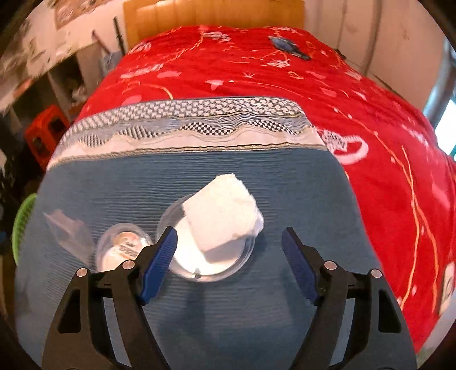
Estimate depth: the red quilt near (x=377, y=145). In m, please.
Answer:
about 0.288 m
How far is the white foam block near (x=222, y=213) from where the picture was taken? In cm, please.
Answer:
about 14.8 cm
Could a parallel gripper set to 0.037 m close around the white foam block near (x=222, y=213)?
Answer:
no
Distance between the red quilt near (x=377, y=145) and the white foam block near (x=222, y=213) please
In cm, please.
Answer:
about 38.9 cm
